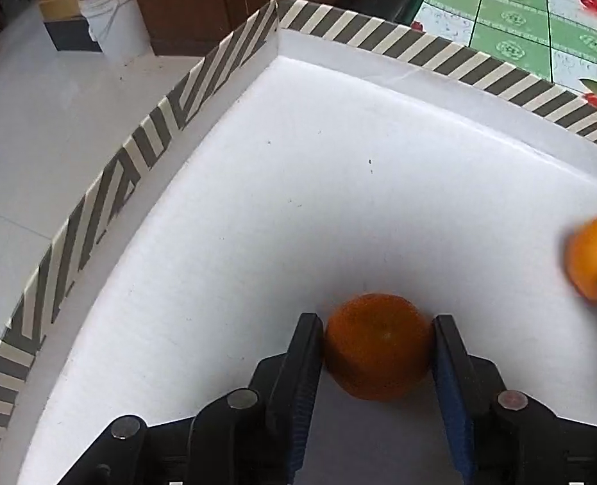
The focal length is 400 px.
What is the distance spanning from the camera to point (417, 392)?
0.119 meters

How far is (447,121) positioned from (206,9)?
53.50 inches

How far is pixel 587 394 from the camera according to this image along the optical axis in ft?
0.359

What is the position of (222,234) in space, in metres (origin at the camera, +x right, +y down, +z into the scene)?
(-0.029, -0.003, 0.148)

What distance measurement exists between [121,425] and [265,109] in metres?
0.145

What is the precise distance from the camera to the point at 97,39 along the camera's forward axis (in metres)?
1.412

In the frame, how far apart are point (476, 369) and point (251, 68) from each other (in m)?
0.157

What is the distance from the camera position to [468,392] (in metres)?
0.077

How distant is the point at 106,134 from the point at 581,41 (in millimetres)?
1432

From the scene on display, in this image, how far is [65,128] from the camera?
1.352 meters

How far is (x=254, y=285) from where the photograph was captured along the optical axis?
139 mm

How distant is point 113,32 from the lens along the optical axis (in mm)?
1370

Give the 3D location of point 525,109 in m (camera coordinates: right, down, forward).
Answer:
(0.102, -0.062, 0.152)

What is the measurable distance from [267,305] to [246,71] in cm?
10.7

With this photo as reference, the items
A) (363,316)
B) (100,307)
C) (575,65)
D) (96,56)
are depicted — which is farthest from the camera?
(96,56)

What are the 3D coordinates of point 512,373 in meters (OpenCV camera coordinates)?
(0.073, 0.047, 0.118)

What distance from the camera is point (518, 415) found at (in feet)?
0.217

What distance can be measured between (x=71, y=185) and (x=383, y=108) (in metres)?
1.325

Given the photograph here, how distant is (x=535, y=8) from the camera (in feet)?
0.786

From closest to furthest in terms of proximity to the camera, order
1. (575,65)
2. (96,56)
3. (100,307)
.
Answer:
(100,307) → (575,65) → (96,56)

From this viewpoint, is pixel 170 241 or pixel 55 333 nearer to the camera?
pixel 55 333

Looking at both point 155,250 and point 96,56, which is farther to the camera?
point 96,56
